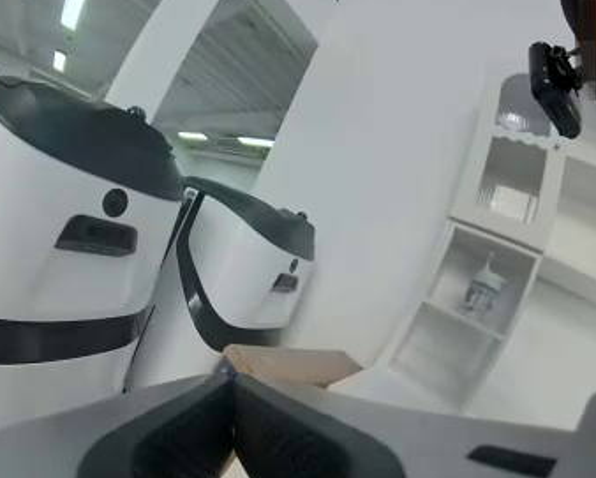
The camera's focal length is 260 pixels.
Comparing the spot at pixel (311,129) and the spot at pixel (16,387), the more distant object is the spot at pixel (311,129).
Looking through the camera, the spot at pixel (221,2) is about 62.0 in away.
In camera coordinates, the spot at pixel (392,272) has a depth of 43.6 in.
